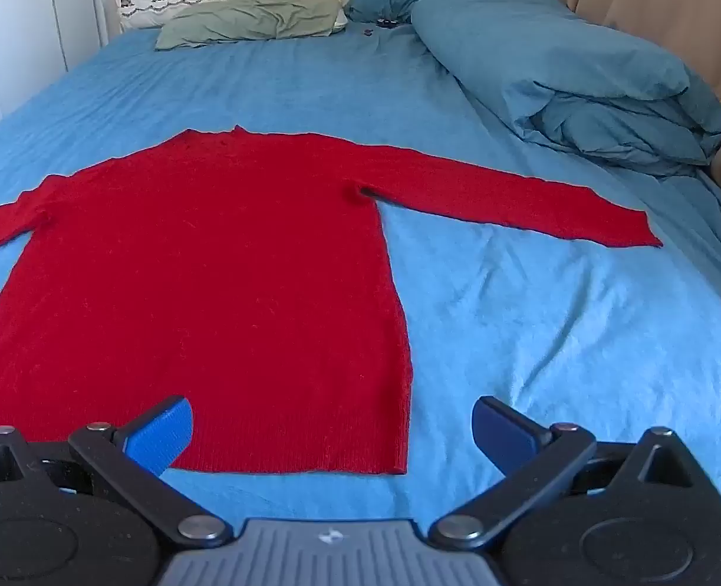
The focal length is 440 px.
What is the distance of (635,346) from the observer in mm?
415

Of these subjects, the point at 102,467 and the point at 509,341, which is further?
the point at 509,341

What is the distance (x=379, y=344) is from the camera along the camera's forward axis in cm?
39.9

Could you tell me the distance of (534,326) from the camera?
0.434 m

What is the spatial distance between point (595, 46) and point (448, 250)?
0.532 metres

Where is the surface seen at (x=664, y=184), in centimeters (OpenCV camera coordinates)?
(60.2, -22.0, 69.2)

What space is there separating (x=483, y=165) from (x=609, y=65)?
1.087 feet

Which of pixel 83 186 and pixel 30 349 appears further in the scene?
pixel 83 186

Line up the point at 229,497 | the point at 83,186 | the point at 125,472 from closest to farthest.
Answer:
the point at 125,472
the point at 229,497
the point at 83,186

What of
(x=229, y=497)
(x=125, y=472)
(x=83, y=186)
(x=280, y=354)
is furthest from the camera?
(x=83, y=186)

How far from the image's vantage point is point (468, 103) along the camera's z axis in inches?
36.01

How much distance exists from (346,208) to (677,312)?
1.503ft

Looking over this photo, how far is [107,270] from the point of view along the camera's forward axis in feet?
1.529

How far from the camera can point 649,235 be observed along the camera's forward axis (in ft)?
1.824

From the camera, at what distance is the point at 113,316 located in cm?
41.2

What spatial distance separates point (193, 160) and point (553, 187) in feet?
1.929

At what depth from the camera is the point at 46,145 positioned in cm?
79.1

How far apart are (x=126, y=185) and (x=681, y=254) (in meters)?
0.879

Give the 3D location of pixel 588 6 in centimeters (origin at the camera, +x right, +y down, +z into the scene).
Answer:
(68.5, -84.4, 95.1)

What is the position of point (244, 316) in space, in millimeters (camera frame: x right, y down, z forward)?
(-113, 23, 417)

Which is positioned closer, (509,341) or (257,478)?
(257,478)

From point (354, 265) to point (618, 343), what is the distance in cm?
30.9

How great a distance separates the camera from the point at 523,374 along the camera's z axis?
0.390m
